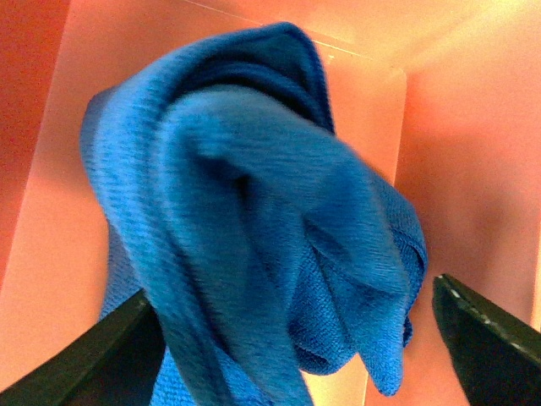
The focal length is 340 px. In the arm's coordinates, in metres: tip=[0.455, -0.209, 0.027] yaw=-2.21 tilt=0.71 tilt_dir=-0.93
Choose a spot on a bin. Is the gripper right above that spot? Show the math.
Bin: pixel (473, 169)
Where the gripper would land: (236, 269)
Offset right in the image ≈ 0.106 m
Offset up in the image ≈ 0.052 m
Image right, in the arm's axes = (cos(yaw), sin(yaw)) = (cos(-2.21), sin(-2.21)) = (-0.597, -0.803)
Image up, in the arm's axes = (-sin(yaw), cos(yaw)) = (0.803, -0.597)
Move = offset right × image right + offset up × image up = 0.106 × (-0.597, -0.803) + 0.052 × (0.803, -0.597) = (-0.022, -0.116) m
Target = tip + move = (0.455, -0.209) + (-0.022, -0.116) = (0.433, -0.325) m
Distance to move = √((-0.022)² + (-0.116)²) = 0.118 m
Lined up (within 0.02 m)? 0.118 ≥ 0.02, so no
